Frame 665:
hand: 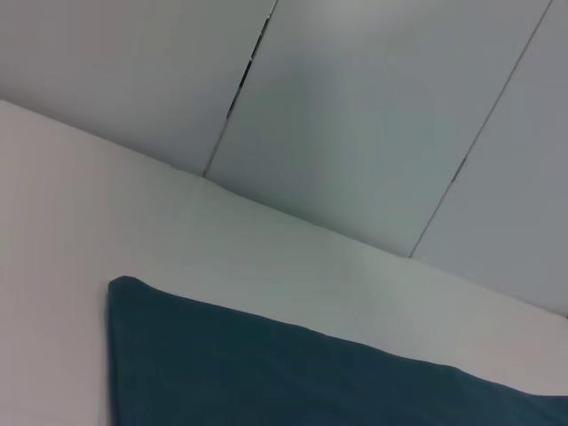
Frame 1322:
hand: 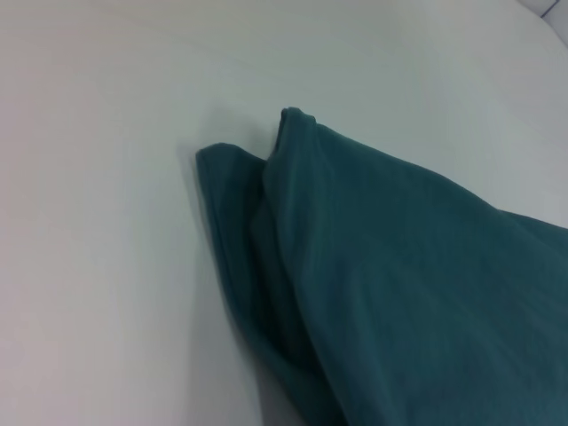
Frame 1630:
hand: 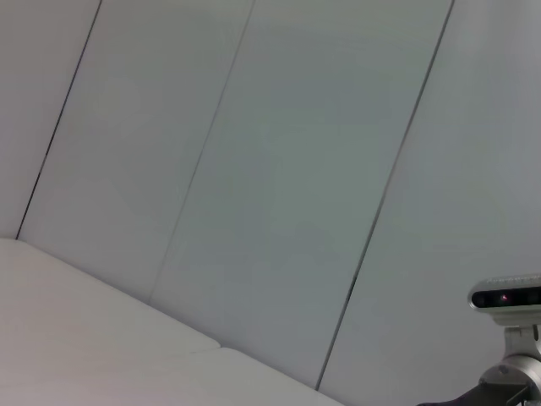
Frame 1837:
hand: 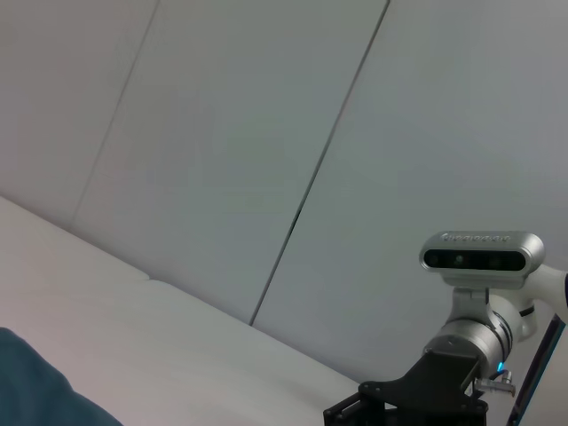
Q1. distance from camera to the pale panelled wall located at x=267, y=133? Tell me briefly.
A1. It's roughly 90.9 cm from the lens.

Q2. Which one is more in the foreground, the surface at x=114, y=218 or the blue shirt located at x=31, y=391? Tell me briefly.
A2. The blue shirt located at x=31, y=391 is closer to the camera.

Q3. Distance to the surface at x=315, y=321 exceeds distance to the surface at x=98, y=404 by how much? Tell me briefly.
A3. 41.0 cm more distance.

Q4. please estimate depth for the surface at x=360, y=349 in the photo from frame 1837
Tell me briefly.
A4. It's roughly 85.8 cm from the lens.

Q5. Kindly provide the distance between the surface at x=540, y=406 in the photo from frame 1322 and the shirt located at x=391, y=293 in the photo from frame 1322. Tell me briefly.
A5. They're about 10.6 cm apart.

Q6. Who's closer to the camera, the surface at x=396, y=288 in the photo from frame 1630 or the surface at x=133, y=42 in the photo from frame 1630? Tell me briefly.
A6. Pretty sure it's the surface at x=396, y=288 in the photo from frame 1630.

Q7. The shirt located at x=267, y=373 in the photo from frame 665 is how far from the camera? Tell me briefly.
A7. Its depth is about 41.8 cm.

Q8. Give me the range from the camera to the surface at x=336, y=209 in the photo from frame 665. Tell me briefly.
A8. Roughly 92.1 cm from the viewpoint.

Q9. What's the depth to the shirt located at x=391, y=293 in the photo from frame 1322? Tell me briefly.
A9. 28.2 cm, roughly.

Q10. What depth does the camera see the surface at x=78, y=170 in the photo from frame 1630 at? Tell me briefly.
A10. The surface at x=78, y=170 in the photo from frame 1630 sits about 118.0 cm away.

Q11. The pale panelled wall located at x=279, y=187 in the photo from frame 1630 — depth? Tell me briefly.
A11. Approximately 98.7 cm.

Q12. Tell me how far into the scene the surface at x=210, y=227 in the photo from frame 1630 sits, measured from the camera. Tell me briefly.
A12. Its depth is about 103.4 cm.

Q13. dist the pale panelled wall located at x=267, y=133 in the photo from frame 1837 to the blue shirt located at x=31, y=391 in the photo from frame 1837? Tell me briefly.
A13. Approximately 57.8 cm.

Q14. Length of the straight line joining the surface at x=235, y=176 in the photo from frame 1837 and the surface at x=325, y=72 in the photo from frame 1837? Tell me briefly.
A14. That's roughly 22.7 cm.

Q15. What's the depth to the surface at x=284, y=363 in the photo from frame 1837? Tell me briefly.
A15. Estimated at 77.2 cm.

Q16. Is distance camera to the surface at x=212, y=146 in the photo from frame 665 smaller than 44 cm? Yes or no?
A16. No.

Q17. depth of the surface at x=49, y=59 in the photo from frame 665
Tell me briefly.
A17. Roughly 77.1 cm.

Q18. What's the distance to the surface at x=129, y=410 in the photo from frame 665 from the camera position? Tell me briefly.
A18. The depth is 31.8 cm.

